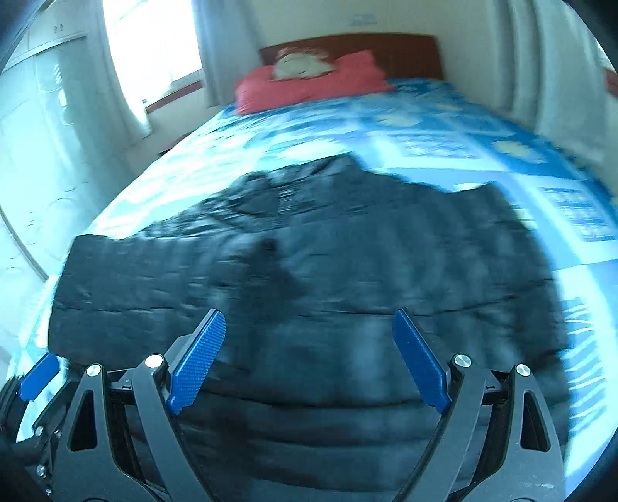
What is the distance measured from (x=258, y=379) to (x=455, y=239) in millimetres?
215

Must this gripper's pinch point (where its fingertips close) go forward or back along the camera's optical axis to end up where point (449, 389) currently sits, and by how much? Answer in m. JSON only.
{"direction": "back", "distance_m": 0.072}

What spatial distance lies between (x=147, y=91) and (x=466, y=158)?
2.433 meters

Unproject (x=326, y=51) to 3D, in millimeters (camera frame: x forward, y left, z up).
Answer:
(1029, -103, 1161)

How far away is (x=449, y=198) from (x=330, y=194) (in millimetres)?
148

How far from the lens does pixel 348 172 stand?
0.312m

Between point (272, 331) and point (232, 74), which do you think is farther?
point (232, 74)

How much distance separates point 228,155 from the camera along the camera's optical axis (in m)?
0.573

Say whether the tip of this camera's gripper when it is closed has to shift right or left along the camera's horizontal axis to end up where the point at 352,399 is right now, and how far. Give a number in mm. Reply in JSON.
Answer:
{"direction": "right", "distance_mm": 28}

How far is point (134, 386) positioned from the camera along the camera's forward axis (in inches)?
1.96

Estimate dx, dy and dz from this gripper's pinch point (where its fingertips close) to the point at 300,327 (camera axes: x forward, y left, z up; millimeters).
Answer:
(53, 8, -24)

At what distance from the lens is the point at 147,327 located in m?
0.195

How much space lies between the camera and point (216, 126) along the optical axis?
99.6 centimetres

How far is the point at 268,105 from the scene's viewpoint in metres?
1.007

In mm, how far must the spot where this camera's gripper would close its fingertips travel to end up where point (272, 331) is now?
68

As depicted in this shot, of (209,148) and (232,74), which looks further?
(232,74)

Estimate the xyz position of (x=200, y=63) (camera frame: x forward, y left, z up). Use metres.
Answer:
(1.126, 0.744, 1.279)

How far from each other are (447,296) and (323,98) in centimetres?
108.3

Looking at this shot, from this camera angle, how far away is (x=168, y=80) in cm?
139.0

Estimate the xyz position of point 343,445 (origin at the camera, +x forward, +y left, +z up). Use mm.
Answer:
(112, -22, -123)

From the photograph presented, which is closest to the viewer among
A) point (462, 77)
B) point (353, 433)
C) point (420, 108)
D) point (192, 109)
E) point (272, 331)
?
point (353, 433)

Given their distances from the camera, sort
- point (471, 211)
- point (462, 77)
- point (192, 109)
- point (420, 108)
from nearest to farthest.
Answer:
point (471, 211) < point (420, 108) < point (462, 77) < point (192, 109)

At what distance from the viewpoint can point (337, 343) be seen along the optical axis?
0.547 feet

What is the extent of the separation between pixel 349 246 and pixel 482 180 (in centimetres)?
26.6

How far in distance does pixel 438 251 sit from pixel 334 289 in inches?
4.13

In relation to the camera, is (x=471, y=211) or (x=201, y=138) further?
(x=201, y=138)

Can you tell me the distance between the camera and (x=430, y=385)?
65 millimetres
